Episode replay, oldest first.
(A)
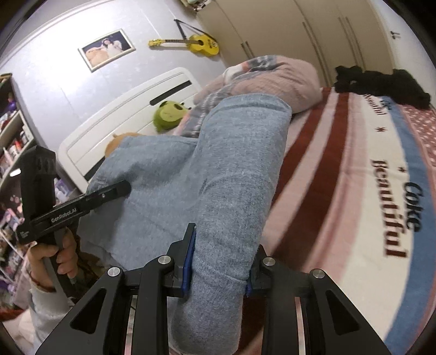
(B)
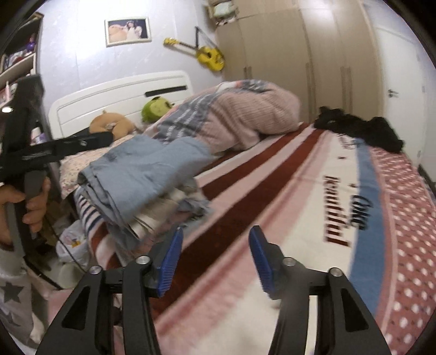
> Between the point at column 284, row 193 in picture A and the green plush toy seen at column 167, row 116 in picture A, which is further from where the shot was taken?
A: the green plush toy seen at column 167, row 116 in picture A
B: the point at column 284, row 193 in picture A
A
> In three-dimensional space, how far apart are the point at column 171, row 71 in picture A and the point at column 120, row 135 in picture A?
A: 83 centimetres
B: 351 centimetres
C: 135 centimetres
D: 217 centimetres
A
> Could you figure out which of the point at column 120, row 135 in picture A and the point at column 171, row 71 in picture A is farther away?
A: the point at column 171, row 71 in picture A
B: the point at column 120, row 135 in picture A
A
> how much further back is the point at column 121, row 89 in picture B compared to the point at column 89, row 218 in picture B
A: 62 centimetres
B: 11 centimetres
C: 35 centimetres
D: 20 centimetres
A
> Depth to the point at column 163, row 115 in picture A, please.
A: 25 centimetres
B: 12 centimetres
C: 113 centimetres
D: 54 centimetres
C
